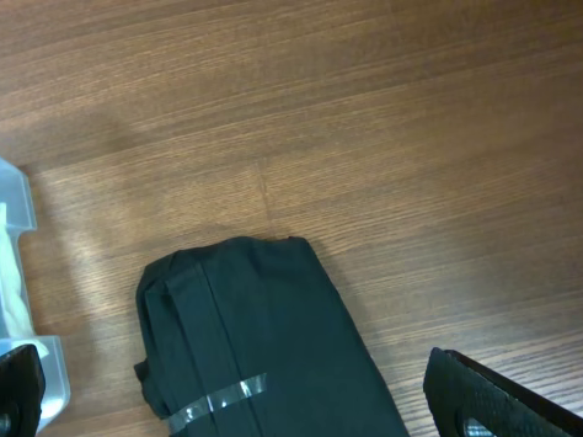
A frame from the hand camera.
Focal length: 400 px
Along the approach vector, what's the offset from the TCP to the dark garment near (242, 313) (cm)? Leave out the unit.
18.3
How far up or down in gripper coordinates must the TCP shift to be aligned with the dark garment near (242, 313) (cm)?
12.5 down
